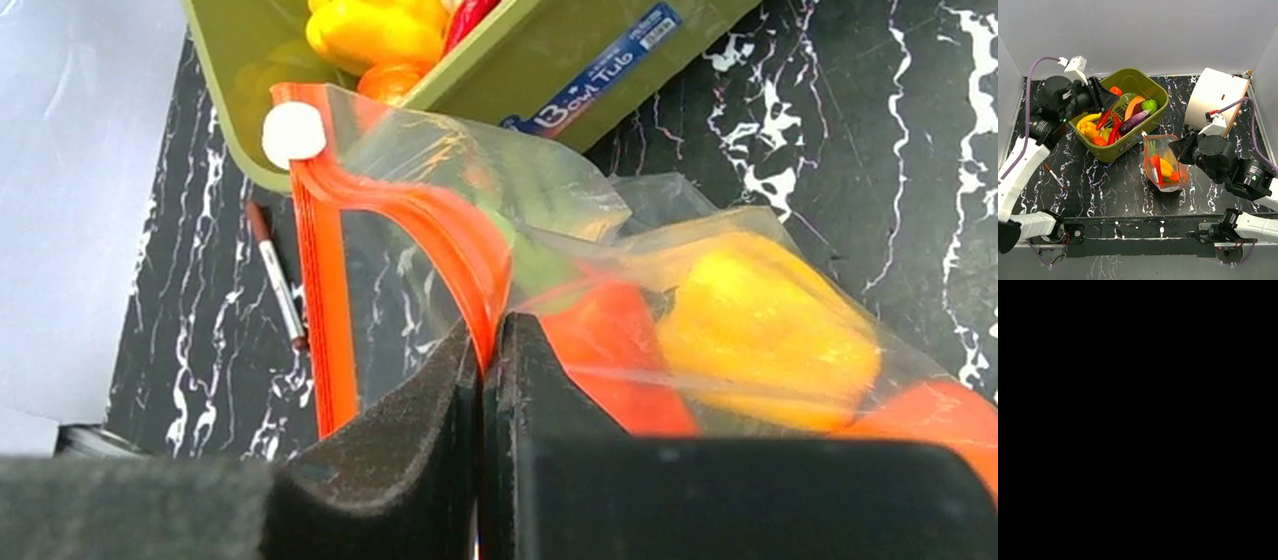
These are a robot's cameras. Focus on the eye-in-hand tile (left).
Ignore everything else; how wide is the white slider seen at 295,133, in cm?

1.6 cm

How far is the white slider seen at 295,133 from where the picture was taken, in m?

0.201 m

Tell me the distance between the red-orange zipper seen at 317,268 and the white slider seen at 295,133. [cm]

3.6 cm

